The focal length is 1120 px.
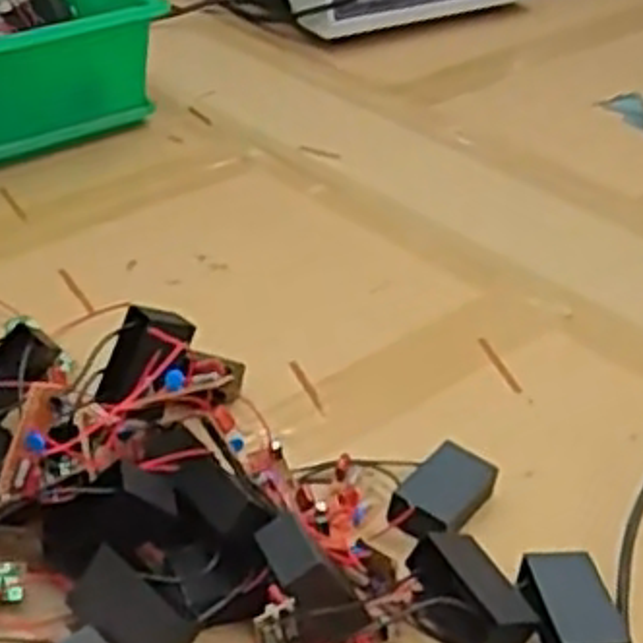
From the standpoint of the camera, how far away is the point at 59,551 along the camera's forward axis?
1.458 ft

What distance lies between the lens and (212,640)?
0.441 metres

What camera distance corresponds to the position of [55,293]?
2.034ft

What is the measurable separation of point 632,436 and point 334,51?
53.6 cm

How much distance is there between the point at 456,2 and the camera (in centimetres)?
106.8

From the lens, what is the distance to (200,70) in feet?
2.995

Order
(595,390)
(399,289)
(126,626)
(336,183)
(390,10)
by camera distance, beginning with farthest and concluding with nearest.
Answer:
(390,10) → (336,183) → (399,289) → (595,390) → (126,626)

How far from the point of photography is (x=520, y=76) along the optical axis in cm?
99.5

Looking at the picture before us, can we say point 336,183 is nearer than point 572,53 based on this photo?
Yes

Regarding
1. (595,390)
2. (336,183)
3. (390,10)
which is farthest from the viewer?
(390,10)

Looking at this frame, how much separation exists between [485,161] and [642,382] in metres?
0.279

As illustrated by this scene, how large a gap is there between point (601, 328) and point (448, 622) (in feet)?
0.823

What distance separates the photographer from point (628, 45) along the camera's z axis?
3.663 ft

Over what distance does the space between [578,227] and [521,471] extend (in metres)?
0.267

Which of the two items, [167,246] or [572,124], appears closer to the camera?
[167,246]

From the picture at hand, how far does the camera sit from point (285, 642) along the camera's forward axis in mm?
420

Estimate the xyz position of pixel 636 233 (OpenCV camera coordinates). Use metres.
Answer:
(0.212, -0.060, 0.764)

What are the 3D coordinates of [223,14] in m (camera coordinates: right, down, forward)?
(-0.089, -0.281, 1.008)

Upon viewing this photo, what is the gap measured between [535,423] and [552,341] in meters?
0.072

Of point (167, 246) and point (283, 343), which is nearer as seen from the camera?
point (283, 343)

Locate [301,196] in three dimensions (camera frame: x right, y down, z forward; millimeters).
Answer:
(-14, -84, 748)

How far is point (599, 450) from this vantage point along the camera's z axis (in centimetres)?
56.2

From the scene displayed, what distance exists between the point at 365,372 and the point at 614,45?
65.5 cm
